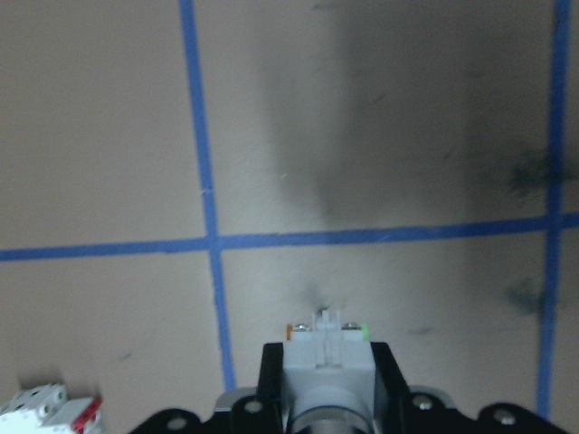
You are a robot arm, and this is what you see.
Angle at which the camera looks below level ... 76°
